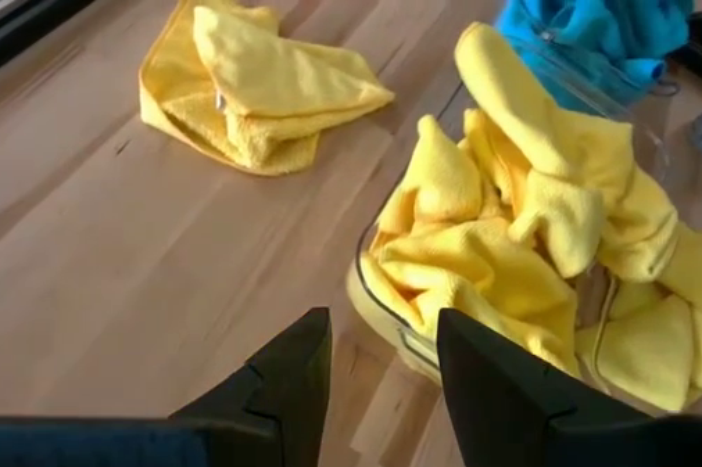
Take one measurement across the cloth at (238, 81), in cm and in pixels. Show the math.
Real size ≈ 15.5 cm
Opposite edges: (158, 40), (327, 127)
Size in the image = √((327 − 158)² + (127 − 40)²) = 190 px
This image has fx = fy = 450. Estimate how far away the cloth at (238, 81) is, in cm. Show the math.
Depth = focal length × real size / size in the image = 450 × 15.5 / 190 = 36.7 cm
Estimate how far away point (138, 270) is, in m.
0.307
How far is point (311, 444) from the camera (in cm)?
7.8
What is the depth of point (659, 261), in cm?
29.5
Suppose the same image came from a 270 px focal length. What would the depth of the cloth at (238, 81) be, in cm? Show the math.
Depth = focal length × real size / size in the image = 270 × 15.5 / 190 = 22.0 cm
